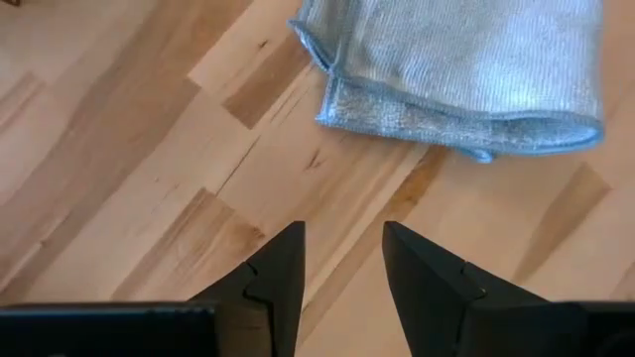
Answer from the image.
How far am I from the cloth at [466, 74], measured at the fingertips (inches)? Round it. Just the number.
Answer: 5
